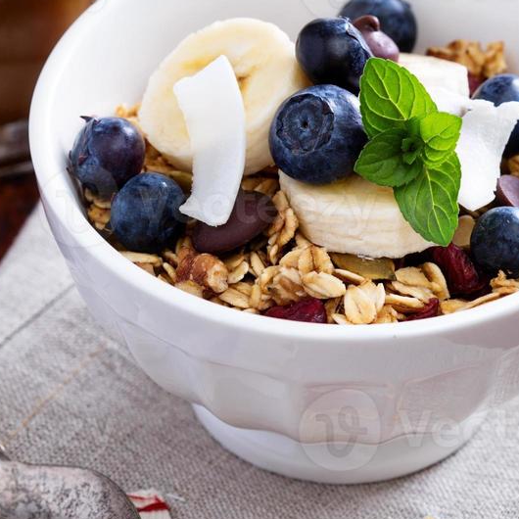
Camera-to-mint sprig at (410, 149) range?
around 15.7 inches

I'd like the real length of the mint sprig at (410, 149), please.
around 1.5 inches

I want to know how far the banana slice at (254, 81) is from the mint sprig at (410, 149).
around 1.6 inches

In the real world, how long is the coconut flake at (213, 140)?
around 1.2 inches

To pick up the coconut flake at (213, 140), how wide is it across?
around 0.4 inches

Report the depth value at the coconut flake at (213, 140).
around 16.1 inches

